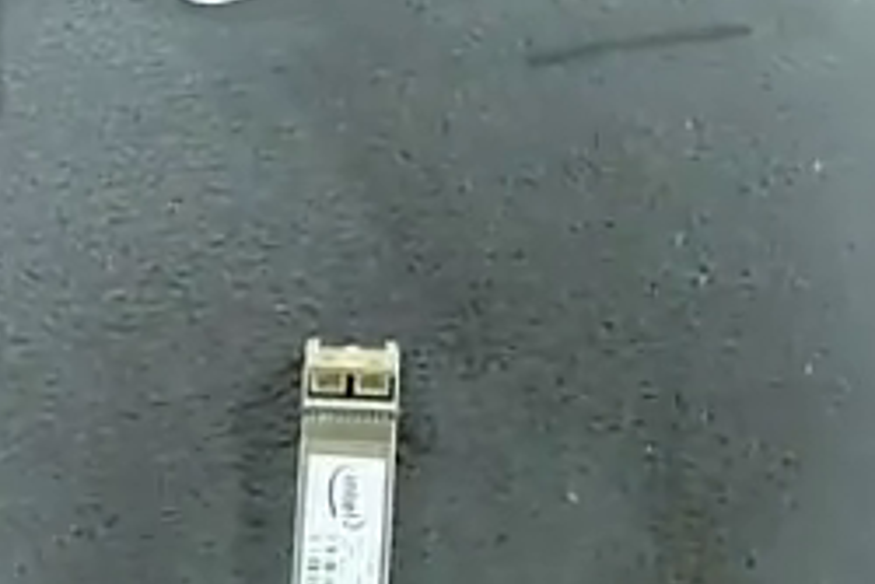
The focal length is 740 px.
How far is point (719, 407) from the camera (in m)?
0.111
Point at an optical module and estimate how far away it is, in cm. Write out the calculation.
Pixel: (337, 543)
Edges: (296, 533), (390, 537)
Apparent span = sqrt((390 - 296)**2 + (537 - 533)**2) = 94 px
Physical span ~ 1.3 cm
Depth = focal length * physical span / apparent span = 740 * 1.3 / 94 = 10.2 cm
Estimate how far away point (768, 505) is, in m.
0.107
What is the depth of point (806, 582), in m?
0.104
